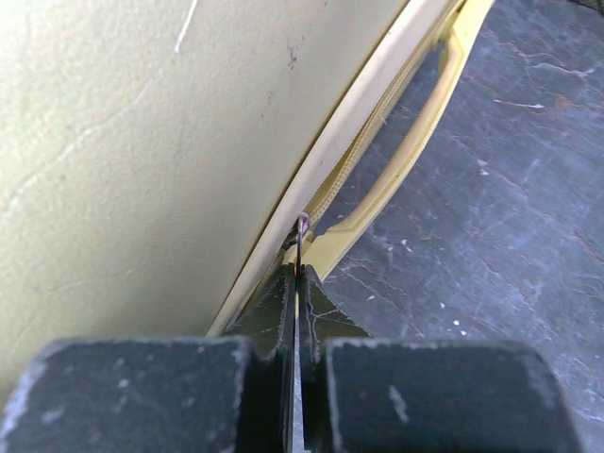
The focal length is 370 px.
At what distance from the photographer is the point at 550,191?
0.811ft

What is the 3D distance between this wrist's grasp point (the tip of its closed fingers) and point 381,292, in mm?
110

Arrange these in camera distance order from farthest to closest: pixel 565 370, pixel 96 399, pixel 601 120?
1. pixel 601 120
2. pixel 565 370
3. pixel 96 399

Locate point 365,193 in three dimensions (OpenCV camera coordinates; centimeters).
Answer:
(4.4, -2.4, 25.6)

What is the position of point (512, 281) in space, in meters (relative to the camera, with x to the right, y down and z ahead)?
(0.137, 0.035, 0.237)

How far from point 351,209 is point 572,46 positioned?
0.20m

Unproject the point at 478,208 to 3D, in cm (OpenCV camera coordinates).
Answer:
(12.0, -1.3, 24.9)

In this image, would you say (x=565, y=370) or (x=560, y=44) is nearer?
(x=565, y=370)

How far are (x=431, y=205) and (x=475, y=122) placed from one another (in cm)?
7.0

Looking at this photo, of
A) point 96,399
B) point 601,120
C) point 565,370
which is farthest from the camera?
point 601,120

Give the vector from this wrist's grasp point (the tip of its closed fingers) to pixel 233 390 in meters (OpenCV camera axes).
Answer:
(-0.004, -0.003, -0.118)

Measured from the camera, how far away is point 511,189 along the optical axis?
249 millimetres

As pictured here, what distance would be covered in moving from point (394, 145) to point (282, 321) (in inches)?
8.02

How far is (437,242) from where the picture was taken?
0.807 ft

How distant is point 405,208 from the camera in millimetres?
252

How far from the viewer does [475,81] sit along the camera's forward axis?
26.7cm

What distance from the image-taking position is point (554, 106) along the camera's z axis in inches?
10.20

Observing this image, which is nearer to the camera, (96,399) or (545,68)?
(96,399)

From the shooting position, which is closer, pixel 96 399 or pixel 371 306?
pixel 96 399

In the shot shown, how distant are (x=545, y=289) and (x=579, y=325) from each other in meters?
0.03

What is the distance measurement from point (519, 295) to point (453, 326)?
0.155 feet

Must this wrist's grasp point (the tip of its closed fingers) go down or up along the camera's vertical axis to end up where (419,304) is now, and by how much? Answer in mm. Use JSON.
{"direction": "down", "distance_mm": 33}

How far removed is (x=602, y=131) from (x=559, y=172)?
0.142 ft

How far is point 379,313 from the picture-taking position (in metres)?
0.24

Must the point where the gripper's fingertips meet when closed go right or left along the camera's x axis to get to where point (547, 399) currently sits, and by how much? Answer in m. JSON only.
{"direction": "right", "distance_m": 0.022}

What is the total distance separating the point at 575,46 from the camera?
26.7cm

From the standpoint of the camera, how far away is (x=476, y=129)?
0.26 meters
